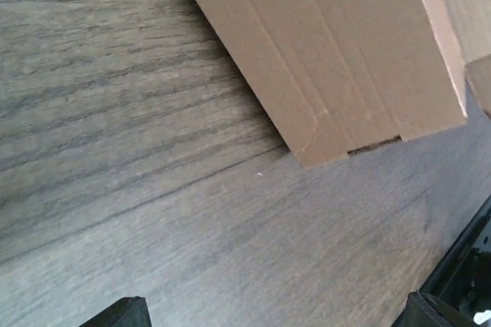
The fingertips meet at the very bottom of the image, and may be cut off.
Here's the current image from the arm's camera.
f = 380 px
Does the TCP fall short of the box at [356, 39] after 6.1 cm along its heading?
Yes

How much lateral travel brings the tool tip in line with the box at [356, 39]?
Right 3.5 cm

